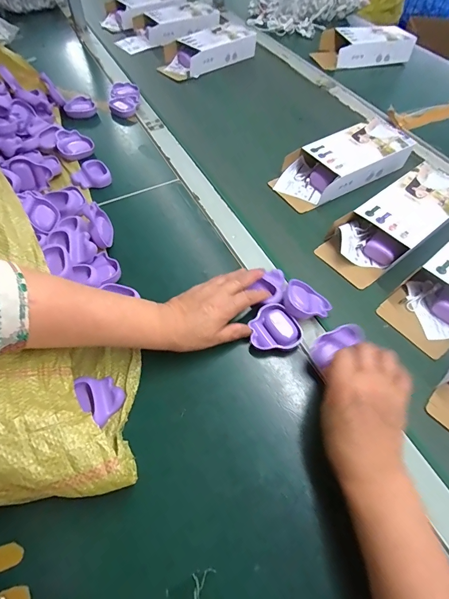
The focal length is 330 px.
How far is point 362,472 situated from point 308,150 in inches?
19.18

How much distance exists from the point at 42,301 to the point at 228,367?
21.6cm

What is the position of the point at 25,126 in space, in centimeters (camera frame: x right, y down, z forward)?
(-35.4, -30.9, 59.2)

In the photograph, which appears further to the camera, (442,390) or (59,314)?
(442,390)

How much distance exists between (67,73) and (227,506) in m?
1.082

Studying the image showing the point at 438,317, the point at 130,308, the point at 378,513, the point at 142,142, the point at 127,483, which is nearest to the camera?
the point at 378,513

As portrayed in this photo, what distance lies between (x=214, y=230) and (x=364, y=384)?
1.061 ft

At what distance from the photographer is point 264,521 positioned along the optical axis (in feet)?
1.037

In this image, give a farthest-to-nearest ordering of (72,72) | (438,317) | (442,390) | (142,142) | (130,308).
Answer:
(72,72), (142,142), (438,317), (442,390), (130,308)

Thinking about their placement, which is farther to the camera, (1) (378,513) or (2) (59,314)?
(2) (59,314)

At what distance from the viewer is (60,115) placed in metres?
0.669

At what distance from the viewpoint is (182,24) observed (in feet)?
2.826

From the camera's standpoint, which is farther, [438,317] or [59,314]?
[438,317]

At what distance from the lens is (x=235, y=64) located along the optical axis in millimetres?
814

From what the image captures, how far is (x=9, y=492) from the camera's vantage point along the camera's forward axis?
11.39 inches

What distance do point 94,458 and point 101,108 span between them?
0.679 m

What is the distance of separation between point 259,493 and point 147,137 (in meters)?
0.635

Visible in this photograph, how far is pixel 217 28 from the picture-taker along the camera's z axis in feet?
2.649

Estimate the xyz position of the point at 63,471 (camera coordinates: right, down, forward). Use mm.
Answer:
(-138, 147, 285)

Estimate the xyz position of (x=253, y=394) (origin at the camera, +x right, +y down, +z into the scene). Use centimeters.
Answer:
(3.3, 11.1, 38.7)

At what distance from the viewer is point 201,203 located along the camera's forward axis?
0.556 meters

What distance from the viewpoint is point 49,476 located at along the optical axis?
0.924 ft

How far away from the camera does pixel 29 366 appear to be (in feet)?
1.106
